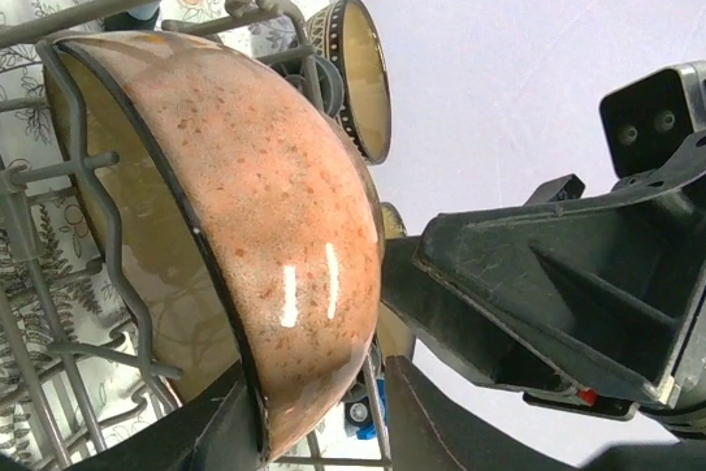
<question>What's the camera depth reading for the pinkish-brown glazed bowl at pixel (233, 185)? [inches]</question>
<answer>4 inches.</answer>
